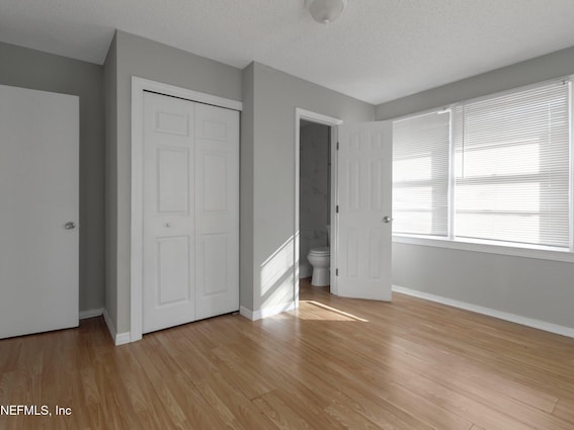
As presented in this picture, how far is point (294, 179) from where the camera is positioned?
11.0ft

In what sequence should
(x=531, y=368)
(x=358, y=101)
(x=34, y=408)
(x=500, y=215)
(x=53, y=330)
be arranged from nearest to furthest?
(x=34, y=408) → (x=531, y=368) → (x=53, y=330) → (x=500, y=215) → (x=358, y=101)

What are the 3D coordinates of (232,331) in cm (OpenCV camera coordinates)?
(-49, 104, 276)

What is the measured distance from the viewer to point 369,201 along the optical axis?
12.3 feet

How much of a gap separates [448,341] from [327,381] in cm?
126

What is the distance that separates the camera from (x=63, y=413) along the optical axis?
165 cm

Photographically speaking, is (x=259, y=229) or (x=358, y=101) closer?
(x=259, y=229)

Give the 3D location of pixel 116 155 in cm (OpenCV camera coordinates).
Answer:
(-137, -48, 247)

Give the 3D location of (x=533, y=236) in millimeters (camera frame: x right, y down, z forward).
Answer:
(2377, 206, 3017)

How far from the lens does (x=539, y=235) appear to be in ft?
9.77

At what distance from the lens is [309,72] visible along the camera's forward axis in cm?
326

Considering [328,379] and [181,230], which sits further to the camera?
[181,230]

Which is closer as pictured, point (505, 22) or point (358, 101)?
point (505, 22)

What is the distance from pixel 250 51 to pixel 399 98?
2.22 m

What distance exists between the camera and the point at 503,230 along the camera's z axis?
10.5 ft

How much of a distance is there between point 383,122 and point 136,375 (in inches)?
137

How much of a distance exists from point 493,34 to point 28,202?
13.4ft

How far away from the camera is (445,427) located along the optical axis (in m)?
1.58

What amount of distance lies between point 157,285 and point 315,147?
3.30 meters

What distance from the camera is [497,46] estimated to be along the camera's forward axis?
2718mm

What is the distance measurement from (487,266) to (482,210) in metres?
0.59

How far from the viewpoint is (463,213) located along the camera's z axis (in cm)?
350

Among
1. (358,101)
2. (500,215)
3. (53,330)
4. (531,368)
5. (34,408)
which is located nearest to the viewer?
(34,408)
